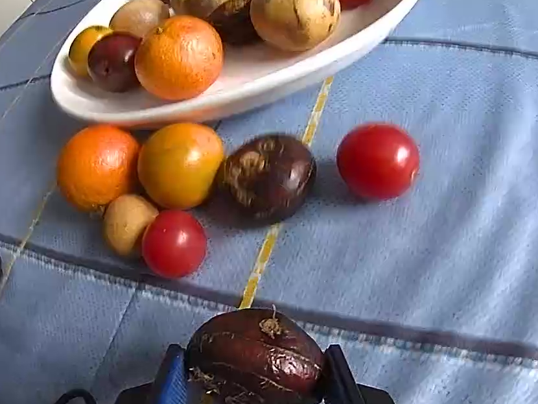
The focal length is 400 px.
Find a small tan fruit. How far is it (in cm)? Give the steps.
Location: (126, 222)
Edges: (113, 251), (139, 195)
Apparent size = √((139 − 113)² + (251 − 195)²) = 62 px
Actual size ≈ 2.7 cm
Distance from the camera = focal length × actual size ÷ apparent size = 400 × 2.7 ÷ 62 = 17.4 cm
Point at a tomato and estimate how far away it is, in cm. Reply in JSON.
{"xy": [376, 161], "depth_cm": 13.7}
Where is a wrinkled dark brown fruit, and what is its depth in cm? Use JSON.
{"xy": [257, 371], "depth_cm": 10.6}
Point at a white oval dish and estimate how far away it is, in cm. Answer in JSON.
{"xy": [319, 66], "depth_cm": 15.0}
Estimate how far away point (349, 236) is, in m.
0.153
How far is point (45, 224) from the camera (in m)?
0.218
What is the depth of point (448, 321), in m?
0.125
